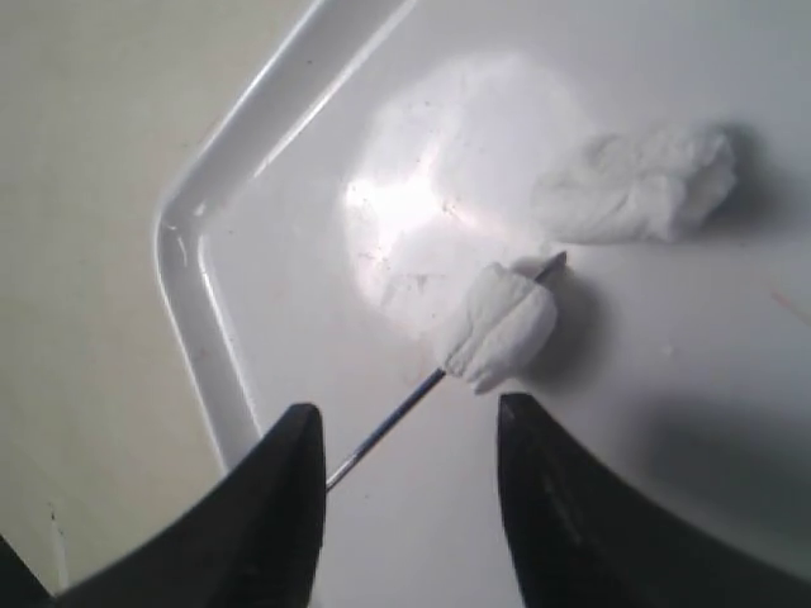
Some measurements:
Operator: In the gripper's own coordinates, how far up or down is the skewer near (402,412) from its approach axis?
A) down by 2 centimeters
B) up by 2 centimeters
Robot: A) down by 2 centimeters
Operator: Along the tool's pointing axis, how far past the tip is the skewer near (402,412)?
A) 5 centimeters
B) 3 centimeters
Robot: A) 5 centimeters
